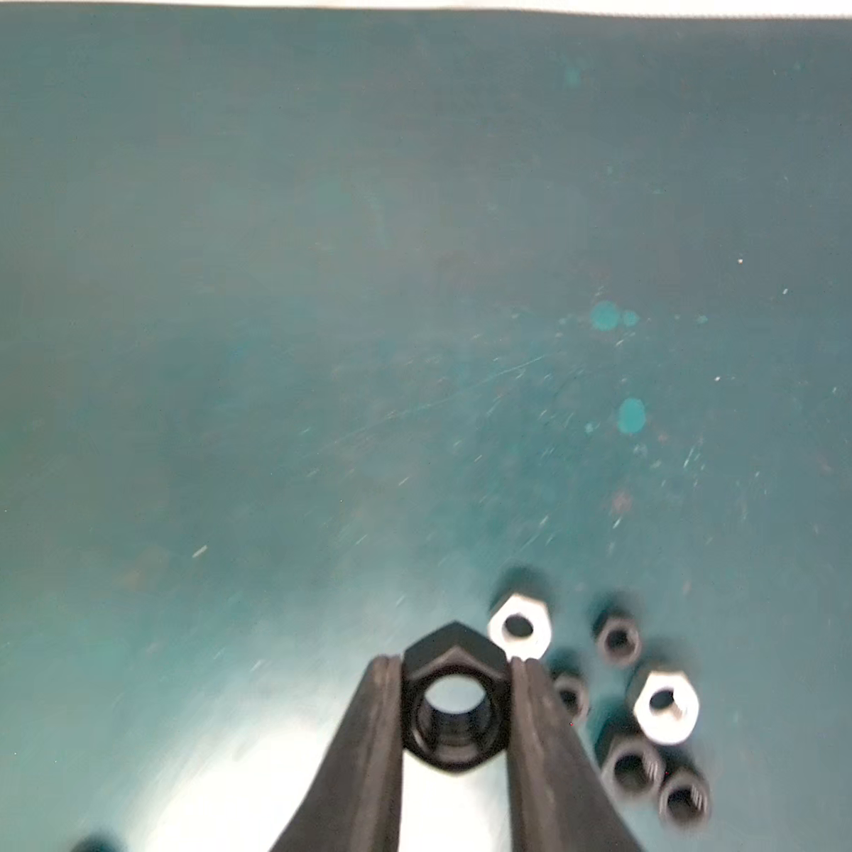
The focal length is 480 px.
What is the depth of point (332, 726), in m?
0.210
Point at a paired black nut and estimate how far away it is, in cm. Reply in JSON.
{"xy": [683, 794], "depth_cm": 19.8}
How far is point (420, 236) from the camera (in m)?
0.228
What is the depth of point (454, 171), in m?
0.230
